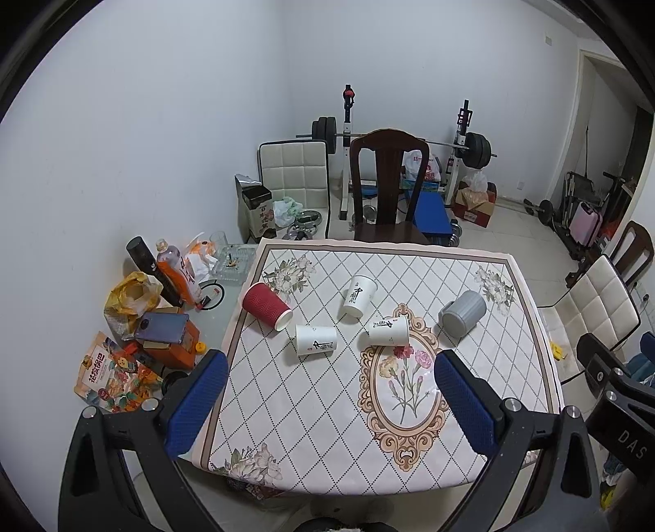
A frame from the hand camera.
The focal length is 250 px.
Query: The point at [225, 182] is how far from the camera?
[A] 25.9 in [B] 40.0 in
Result: [B]
Query: Which is the more distant of the point at [446, 204] and the point at [433, 473]?
[A] the point at [433, 473] [B] the point at [446, 204]
Result: [B]
Query: Estimate how far from the lens the point at [330, 152] is.
[A] 72.6 in [B] 129.3 in [C] 40.8 in
Result: [A]
Query: Find the distance between the point at [367, 210] and the camera.
[A] 81.6 in [B] 122.2 in
Result: [A]
Query: distance from camera to the point at [278, 258]?
[A] 30.7 in [B] 14.3 in [C] 65.9 in
Result: [A]
Query: what depth is the point at [206, 102] at
[A] 28.2 in [B] 7.8 in [C] 14.8 in
Result: [A]
Query: Find the distance between the point at [367, 210] and the point at [330, 152].
[A] 22.6 in [B] 45.4 in [C] 91.0 in [D] 11.3 in
Result: [A]
